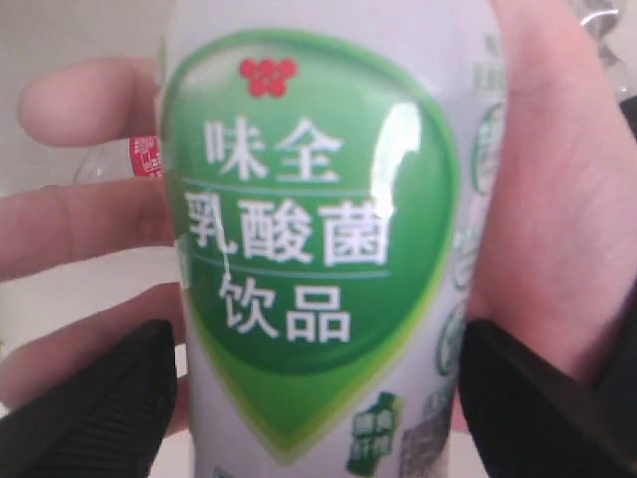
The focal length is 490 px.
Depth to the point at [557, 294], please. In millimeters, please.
approx. 99mm
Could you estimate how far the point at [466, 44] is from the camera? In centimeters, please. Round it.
approx. 7cm
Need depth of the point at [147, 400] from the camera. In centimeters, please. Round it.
approx. 9cm
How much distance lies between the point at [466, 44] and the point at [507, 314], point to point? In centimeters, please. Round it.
approx. 6cm
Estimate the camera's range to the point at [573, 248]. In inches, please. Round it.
approx. 4in
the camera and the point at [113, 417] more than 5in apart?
no
